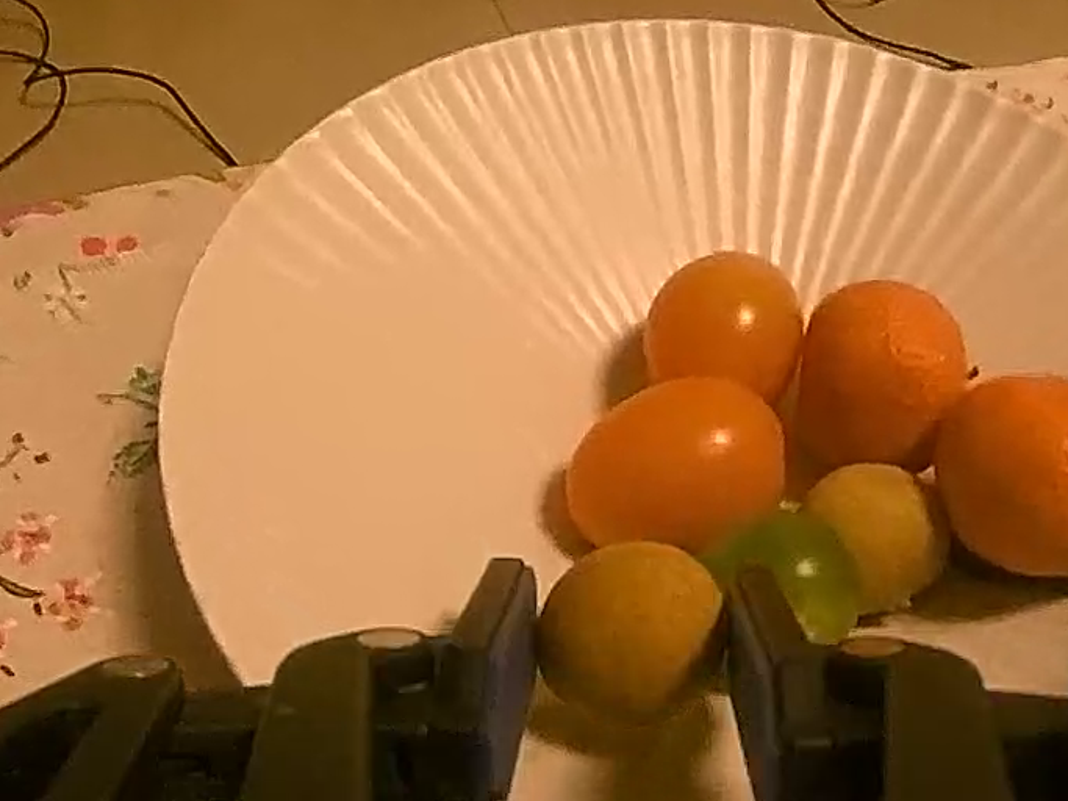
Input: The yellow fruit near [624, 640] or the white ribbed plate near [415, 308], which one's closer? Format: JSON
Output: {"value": "yellow fruit"}
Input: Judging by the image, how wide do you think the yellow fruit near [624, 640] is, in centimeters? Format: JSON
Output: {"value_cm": 2.2}
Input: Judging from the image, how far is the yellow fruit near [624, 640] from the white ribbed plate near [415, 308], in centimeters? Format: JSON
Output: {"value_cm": 9.8}
